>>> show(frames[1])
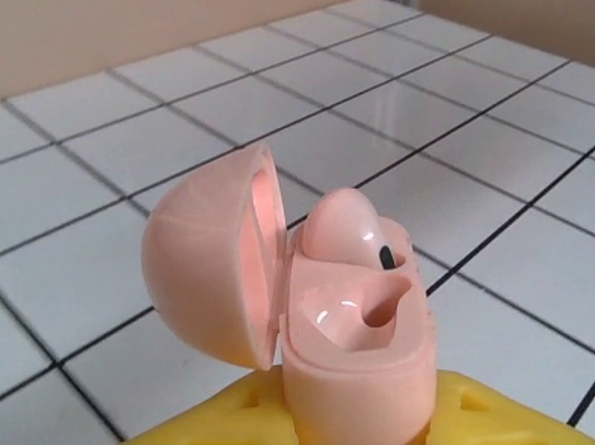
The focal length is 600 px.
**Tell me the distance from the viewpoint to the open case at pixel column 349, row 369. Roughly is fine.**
7 centimeters.

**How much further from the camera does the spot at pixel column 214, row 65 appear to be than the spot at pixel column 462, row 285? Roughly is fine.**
25 centimeters.

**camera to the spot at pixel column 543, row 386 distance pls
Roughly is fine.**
29 centimeters.

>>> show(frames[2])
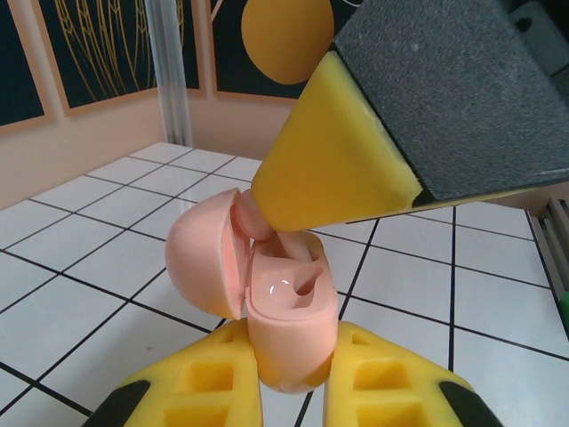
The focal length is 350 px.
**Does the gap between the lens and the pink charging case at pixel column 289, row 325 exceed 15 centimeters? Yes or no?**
No.

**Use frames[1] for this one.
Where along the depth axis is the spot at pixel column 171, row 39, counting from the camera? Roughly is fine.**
62 centimeters.

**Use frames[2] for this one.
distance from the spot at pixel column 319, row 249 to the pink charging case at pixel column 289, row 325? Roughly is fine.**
3 centimeters.

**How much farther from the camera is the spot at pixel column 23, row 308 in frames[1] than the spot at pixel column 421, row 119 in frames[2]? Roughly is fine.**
27 centimeters.

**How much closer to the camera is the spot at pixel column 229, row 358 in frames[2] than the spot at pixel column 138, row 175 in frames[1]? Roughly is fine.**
37 centimeters.

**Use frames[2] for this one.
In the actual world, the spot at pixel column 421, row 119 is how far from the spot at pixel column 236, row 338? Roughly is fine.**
6 centimeters.

